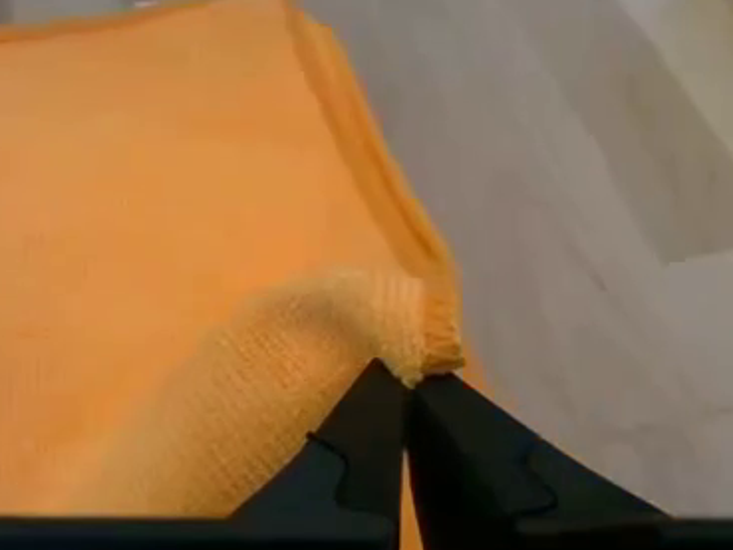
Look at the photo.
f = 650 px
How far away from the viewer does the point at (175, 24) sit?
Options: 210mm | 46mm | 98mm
210mm

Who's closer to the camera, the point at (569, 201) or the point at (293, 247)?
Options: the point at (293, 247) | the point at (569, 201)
the point at (293, 247)

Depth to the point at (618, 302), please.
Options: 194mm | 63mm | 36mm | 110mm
194mm

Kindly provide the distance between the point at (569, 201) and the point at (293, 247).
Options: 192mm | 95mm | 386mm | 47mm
95mm

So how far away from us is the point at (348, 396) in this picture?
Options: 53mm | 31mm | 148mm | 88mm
88mm

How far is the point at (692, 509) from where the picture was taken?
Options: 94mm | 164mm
164mm

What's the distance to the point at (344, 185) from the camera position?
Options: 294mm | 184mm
184mm

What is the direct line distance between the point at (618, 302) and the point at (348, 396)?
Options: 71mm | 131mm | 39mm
131mm

